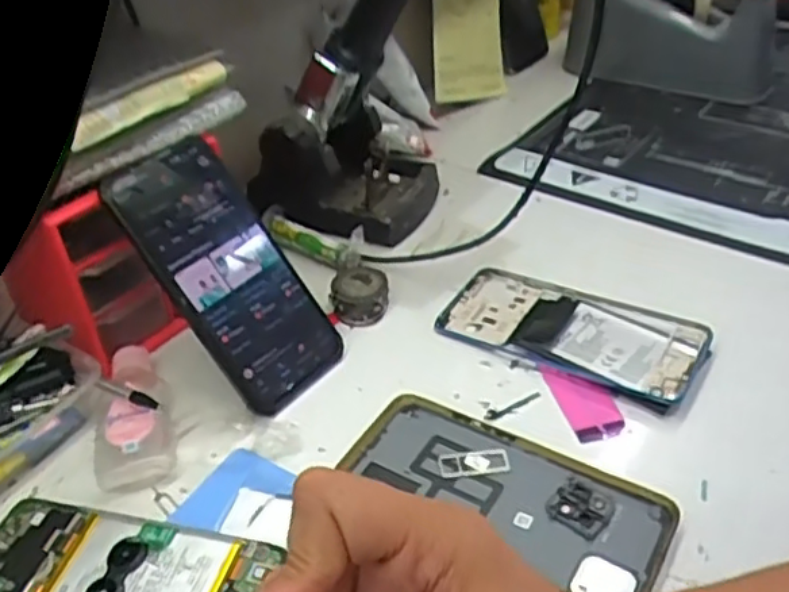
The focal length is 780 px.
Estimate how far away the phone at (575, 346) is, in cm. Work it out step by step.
Opposite edges: (460, 289), (698, 375)
Physical size across the view ≈ 16.3 cm
Size in pixels = √((698 − 460)² + (375 − 289)²) = 253 px
Depth = focal length × physical size / size in pixels = 780 × 16.3 / 253 = 50.3 cm
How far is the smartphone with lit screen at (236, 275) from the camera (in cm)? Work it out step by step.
Opposite edges: (147, 160), (305, 391)
Physical size across the view ≈ 17.2 cm
Size in pixels = √((305 − 147)² + (391 − 160)²) = 280 px
Depth = focal length × physical size / size in pixels = 780 × 17.2 / 280 = 47.9 cm
